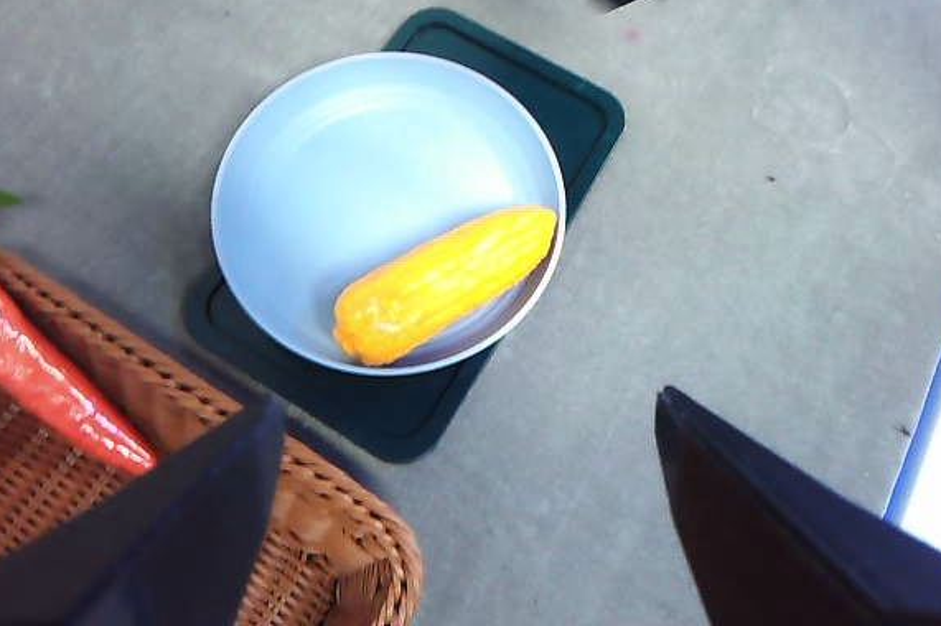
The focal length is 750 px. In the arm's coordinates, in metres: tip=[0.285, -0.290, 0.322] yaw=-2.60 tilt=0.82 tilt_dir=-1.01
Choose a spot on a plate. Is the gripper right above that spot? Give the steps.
Plate: at (363, 165)
Where the gripper would land: (489, 546)
Gap right in the image ~ -0.076 m
Gap up in the image ~ 0.221 m
Image right, in the arm's axes = (cos(yaw), sin(yaw)) = (cos(-2.60), sin(-2.60)) = (-0.857, -0.516)
Image up, in the arm's axes = (-sin(yaw), cos(yaw)) = (0.516, -0.857)
Move = gap right * image right + gap up * image up = -0.076 * (-0.857, -0.516) + 0.221 * (0.516, -0.857) = (0.179, -0.150) m
Target = tip + move = (0.285, -0.290) + (0.179, -0.150) = (0.464, -0.440) m
Distance to move = sqrt(0.179**2 + (-0.150)**2) = 0.234 m
Lined up (within 0.02 m)? 0.234 >= 0.02, so no
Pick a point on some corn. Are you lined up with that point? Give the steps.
Corn: at (447, 285)
Where the gripper would land: (489, 546)
Gap right in the image ~ -0.021 m
Gap up in the image ~ 0.126 m
Image right, in the arm's axes = (cos(yaw), sin(yaw)) = (cos(-2.60), sin(-2.60)) = (-0.857, -0.516)
Image up, in the arm's axes = (-sin(yaw), cos(yaw)) = (0.516, -0.857)
Move = gap right * image right + gap up * image up = -0.021 * (-0.857, -0.516) + 0.126 * (0.516, -0.857) = (0.083, -0.097) m
Target = tip + move = (0.285, -0.290) + (0.083, -0.097) = (0.368, -0.387) m
Distance to move = sqrt(0.083**2 + (-0.097)**2) = 0.128 m
Lined up (within 0.02 m)? 0.128 >= 0.02, so no
